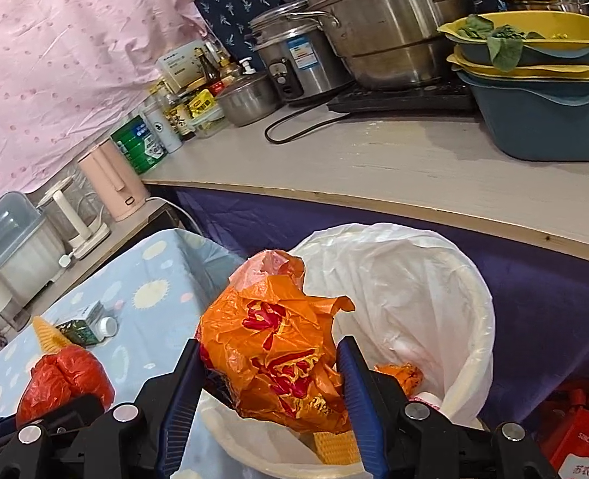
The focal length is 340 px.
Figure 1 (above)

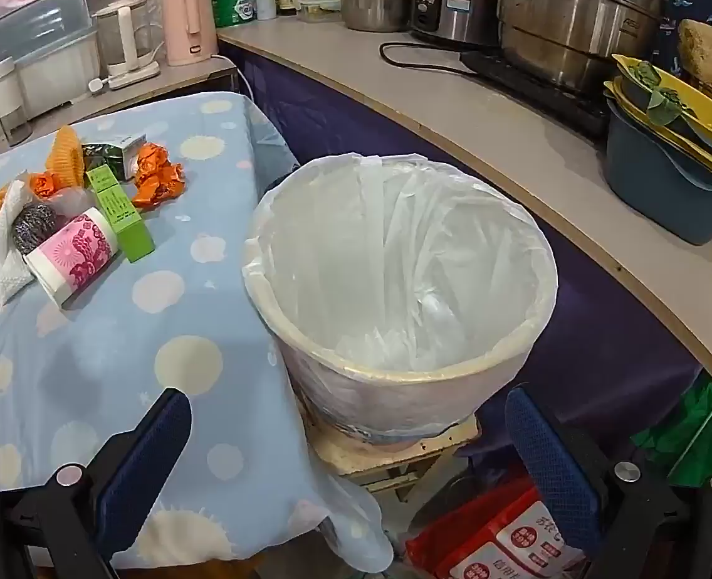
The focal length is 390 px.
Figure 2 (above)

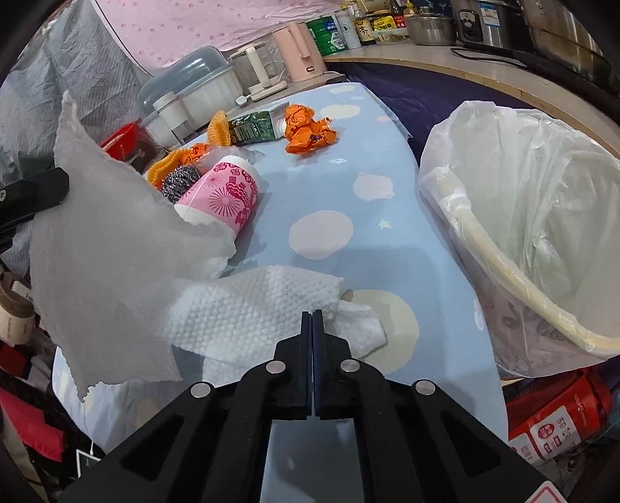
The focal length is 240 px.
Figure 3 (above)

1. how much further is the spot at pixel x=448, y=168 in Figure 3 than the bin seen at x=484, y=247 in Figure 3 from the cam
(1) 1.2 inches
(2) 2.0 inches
1
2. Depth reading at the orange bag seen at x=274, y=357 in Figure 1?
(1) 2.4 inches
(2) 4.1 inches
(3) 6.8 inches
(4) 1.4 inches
2
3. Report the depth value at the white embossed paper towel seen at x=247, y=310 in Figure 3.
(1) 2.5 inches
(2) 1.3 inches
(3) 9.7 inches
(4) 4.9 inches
4
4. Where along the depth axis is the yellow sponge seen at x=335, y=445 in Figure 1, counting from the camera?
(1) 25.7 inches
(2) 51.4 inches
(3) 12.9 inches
3
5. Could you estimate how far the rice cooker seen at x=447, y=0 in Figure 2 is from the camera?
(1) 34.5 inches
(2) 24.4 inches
2
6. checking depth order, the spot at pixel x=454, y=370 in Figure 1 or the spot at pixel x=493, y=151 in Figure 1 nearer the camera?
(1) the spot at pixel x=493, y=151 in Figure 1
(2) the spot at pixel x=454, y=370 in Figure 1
2
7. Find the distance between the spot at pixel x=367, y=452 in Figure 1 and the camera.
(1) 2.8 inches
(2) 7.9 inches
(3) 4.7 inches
1
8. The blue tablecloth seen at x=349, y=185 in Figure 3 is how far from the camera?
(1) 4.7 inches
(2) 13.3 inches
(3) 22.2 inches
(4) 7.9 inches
4
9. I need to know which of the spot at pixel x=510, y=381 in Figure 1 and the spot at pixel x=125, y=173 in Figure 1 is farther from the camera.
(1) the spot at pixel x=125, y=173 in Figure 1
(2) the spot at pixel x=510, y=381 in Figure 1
1
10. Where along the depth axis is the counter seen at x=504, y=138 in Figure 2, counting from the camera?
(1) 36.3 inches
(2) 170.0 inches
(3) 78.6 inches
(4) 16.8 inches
4
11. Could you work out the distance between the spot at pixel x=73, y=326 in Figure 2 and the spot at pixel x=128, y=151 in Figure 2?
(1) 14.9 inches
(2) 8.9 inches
2
